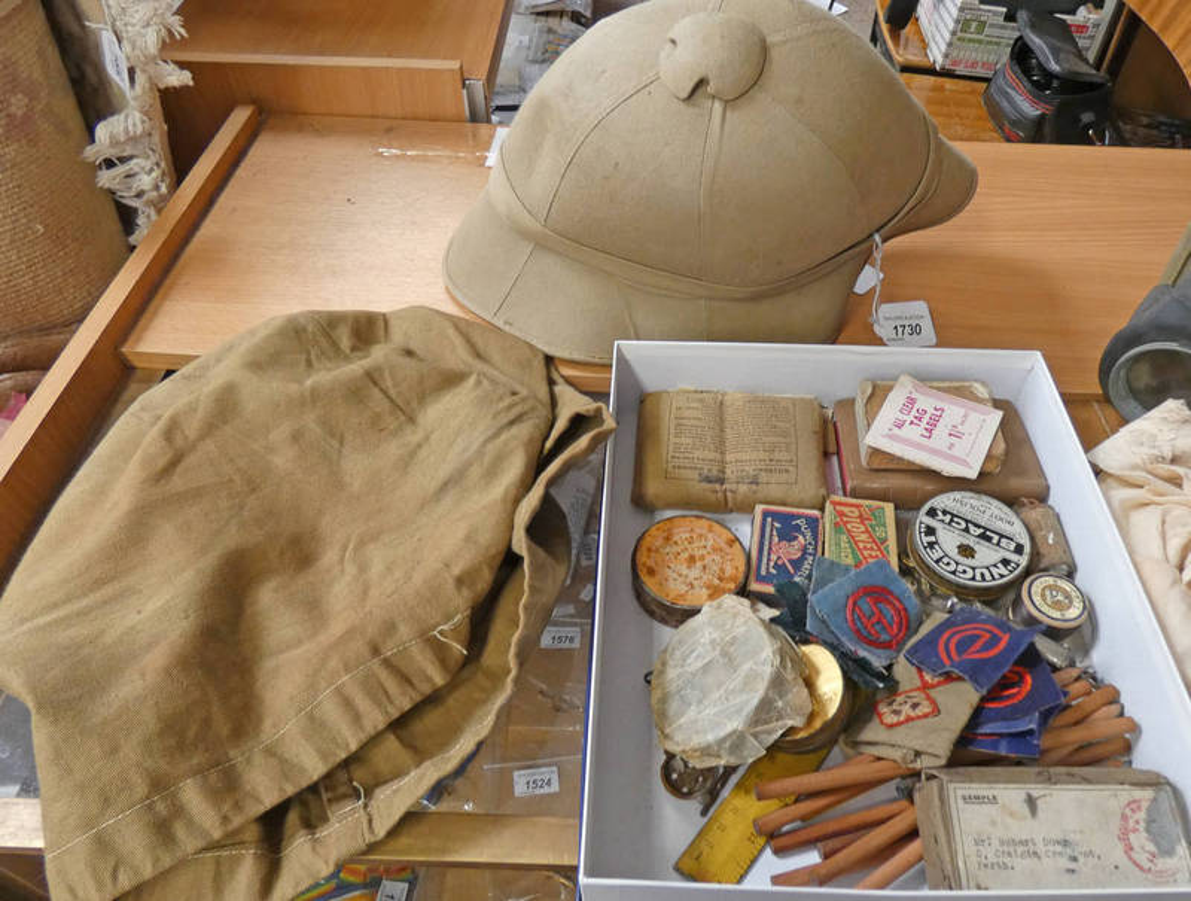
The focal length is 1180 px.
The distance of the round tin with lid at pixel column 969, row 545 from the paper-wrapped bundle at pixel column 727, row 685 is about 6.8 inches.
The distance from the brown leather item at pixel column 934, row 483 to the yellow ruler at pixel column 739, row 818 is 9.1 inches.
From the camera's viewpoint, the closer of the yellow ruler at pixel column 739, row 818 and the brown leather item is the yellow ruler.
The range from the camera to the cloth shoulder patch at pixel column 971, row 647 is 23.9 inches.
